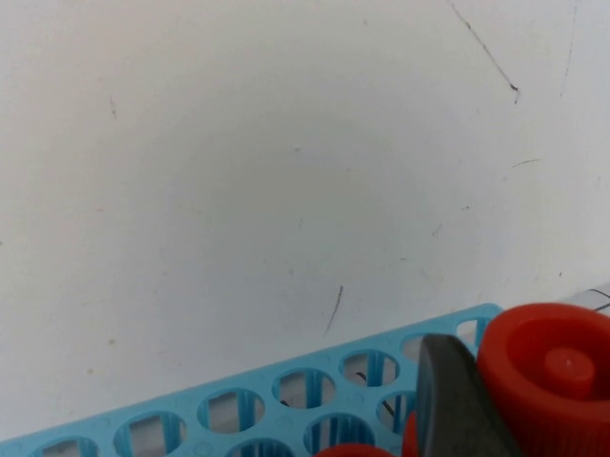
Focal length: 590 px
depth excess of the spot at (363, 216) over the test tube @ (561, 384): 21 cm
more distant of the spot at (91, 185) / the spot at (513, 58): the spot at (513, 58)
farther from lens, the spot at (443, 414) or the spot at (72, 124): the spot at (72, 124)
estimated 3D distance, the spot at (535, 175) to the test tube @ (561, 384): 28 cm
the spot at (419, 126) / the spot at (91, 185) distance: 16 cm
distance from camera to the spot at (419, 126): 30 cm
